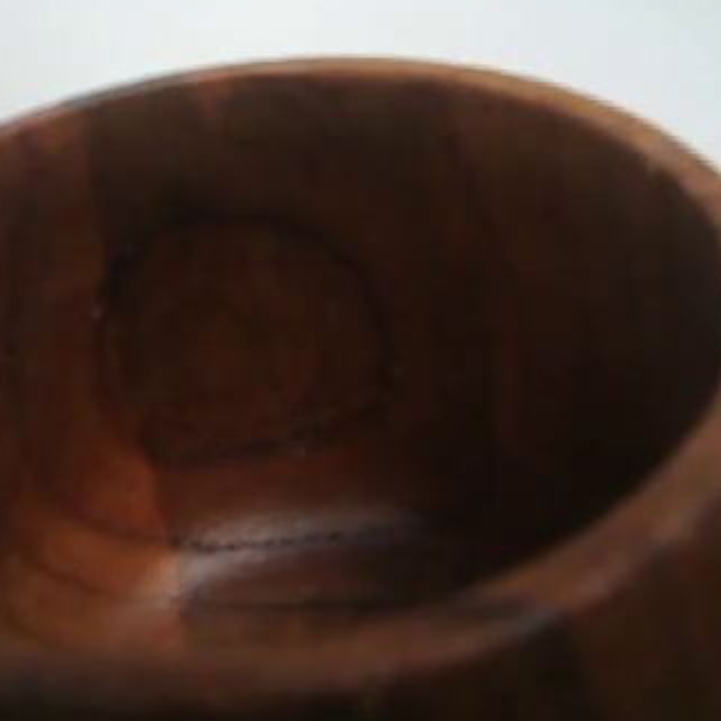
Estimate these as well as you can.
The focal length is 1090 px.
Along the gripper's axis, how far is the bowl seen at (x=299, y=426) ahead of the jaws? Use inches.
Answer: 0.3 in
